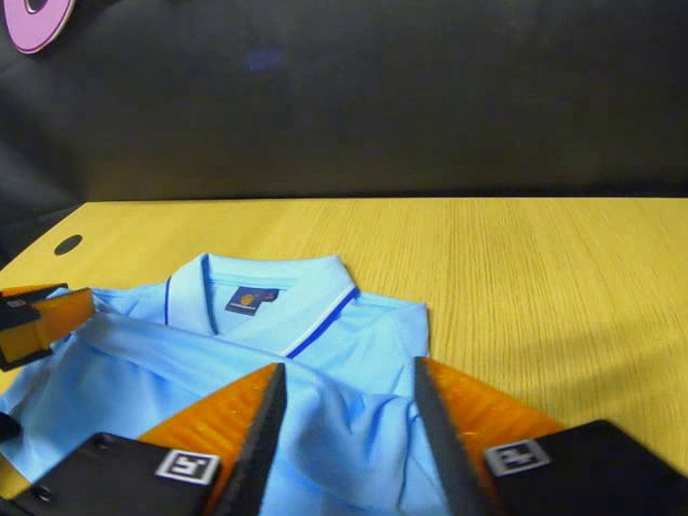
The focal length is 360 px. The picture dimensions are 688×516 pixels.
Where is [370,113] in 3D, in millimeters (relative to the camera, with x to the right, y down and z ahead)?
(26, -159, 312)

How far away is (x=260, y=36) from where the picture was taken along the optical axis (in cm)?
26.4

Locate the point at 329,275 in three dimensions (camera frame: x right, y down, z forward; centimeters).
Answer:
(-1.2, 1.7, 28.9)

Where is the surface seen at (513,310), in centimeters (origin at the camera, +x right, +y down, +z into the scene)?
(12.2, 4.6, 23.0)

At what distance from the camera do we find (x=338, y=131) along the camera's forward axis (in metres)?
0.334

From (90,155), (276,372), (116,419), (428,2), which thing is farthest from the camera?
(90,155)

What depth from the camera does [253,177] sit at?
1.312 ft

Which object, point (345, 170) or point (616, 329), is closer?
point (616, 329)

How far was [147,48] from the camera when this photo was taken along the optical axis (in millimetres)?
276

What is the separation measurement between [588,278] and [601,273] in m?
0.016

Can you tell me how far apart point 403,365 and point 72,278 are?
41.1 cm

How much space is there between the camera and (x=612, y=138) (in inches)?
10.48

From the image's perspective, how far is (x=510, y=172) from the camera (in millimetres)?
330

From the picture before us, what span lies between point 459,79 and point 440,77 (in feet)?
0.058

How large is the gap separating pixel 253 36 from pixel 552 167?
13.59 inches

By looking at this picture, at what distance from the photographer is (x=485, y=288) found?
25.4 cm

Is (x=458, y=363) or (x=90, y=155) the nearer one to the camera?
(x=458, y=363)

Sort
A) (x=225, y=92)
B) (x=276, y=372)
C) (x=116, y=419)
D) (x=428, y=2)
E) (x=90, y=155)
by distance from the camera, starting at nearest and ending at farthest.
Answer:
(x=276, y=372) → (x=116, y=419) → (x=428, y=2) → (x=225, y=92) → (x=90, y=155)

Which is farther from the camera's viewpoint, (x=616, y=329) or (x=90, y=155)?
(x=90, y=155)

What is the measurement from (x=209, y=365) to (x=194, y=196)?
30.8 centimetres

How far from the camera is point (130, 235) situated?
41.2 centimetres

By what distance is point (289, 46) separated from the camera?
0.269 m

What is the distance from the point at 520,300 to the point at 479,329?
0.143 ft
